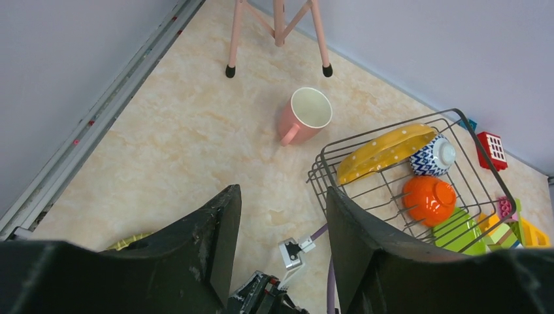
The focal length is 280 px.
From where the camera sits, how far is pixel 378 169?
607 mm

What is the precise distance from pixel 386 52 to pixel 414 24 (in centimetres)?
9.5

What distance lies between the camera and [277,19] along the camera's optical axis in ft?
1.769

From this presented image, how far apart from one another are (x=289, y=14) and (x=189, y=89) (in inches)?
13.69

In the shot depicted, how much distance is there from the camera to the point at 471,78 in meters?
0.700

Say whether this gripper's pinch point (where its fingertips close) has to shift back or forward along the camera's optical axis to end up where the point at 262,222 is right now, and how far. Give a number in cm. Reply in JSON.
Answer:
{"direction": "forward", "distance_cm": 35.2}

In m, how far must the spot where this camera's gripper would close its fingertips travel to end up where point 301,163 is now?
0.425

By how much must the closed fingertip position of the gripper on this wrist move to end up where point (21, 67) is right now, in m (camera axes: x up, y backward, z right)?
(0.123, -0.173, -0.300)

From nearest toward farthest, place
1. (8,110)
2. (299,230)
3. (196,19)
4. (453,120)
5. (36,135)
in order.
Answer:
1. (8,110)
2. (36,135)
3. (299,230)
4. (196,19)
5. (453,120)

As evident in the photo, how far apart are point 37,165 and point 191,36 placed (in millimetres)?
363

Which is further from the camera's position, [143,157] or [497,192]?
[497,192]

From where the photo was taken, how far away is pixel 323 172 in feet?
1.904

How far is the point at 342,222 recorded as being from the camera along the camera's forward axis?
0.344 ft

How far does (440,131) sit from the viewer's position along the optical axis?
0.752 meters

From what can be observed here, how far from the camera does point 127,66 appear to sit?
0.529 m

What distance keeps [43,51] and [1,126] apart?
103 millimetres

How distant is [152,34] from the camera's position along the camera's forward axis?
0.573 meters

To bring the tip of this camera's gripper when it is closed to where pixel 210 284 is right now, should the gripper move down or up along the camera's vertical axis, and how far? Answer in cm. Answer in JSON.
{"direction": "down", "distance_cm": 2.0}

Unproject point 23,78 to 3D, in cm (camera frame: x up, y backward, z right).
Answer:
(9.4, -33.3, -30.7)

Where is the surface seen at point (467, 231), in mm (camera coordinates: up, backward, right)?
(-172, -649, 431)

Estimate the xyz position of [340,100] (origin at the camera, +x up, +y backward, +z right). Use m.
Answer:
(0.135, -0.672, 0.139)

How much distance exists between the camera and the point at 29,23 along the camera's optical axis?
30.5cm

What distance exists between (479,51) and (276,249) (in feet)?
2.061

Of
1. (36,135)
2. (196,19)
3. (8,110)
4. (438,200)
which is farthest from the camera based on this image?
(196,19)

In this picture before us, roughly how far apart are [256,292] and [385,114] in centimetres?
54.1

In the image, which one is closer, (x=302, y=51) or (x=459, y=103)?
(x=302, y=51)

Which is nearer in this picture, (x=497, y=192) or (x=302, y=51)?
(x=302, y=51)
